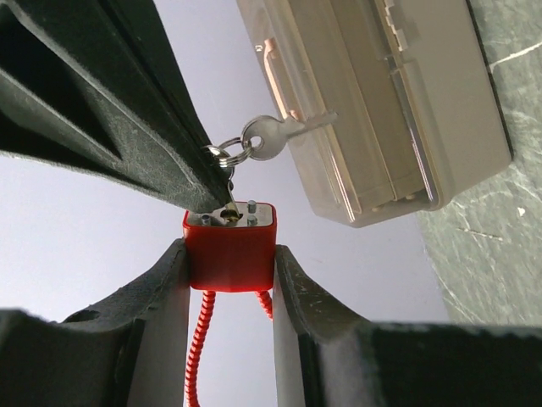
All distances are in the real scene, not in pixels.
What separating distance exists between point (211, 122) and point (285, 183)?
0.18 metres

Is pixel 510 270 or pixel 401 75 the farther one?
pixel 510 270

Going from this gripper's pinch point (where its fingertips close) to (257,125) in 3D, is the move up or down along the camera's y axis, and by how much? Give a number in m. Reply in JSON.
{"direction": "up", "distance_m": 0.046}

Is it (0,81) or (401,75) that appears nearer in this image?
(0,81)

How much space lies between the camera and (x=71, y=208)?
0.65m

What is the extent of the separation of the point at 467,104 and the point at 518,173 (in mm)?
108

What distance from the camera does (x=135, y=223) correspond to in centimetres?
66.7

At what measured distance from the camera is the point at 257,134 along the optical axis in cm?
13.0

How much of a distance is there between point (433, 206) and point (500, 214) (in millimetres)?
147

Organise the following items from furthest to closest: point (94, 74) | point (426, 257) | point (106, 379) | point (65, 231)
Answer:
1. point (426, 257)
2. point (65, 231)
3. point (94, 74)
4. point (106, 379)

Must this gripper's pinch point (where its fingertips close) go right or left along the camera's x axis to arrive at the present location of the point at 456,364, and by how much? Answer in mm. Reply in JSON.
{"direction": "right", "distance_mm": 30}

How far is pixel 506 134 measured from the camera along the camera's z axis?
0.44 m

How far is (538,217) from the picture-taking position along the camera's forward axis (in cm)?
44.3

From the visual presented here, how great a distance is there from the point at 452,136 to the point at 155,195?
0.39 m

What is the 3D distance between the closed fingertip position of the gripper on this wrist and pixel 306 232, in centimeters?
57.5

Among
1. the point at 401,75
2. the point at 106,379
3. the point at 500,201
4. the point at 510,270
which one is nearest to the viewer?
the point at 106,379

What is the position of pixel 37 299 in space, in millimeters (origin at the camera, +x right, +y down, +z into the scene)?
(-435, 179, 654)

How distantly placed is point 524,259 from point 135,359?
0.56m

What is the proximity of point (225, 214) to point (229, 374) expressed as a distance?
0.68 metres

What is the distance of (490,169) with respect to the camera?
43.3cm

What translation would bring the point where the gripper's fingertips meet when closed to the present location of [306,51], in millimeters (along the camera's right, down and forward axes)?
(52, -188, 261)

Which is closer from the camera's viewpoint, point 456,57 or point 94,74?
point 94,74

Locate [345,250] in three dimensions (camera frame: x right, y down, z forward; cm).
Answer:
(14.7, 9.3, 72.9)

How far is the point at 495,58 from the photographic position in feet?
1.37

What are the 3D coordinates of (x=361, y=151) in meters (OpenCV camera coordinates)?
(0.102, -0.059, 0.422)

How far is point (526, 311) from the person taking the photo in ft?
1.72

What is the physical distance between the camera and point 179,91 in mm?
114
